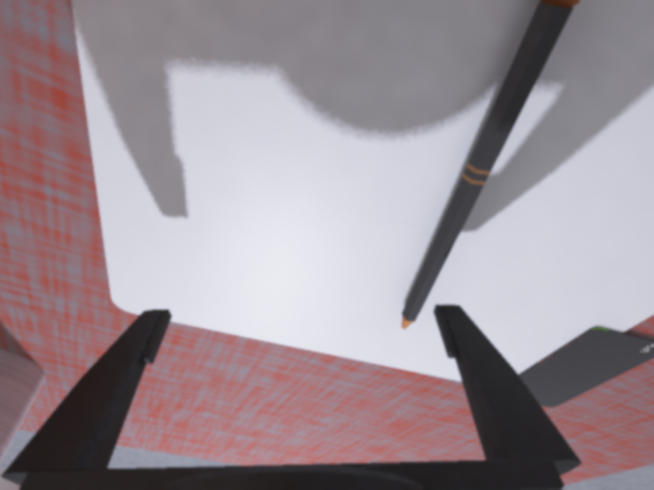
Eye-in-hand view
* **camera depth of the pencil located at [491, 142]:** 9 centimetres.
* **farther item, the card located at [587, 364] vs the spot at pixel [643, 8]:** The card located at [587, 364].
* **the spot at pixel [578, 364] vs the spot at pixel [153, 119] nearer camera:** The spot at pixel [153, 119].
* **distance camera to the spot at pixel [567, 131]:** 10 centimetres.
* **farther target (the spot at pixel [642, 193], the spot at pixel [224, 347]):** The spot at pixel [224, 347].
* **camera range to the spot at pixel [37, 116]:** 10 centimetres.
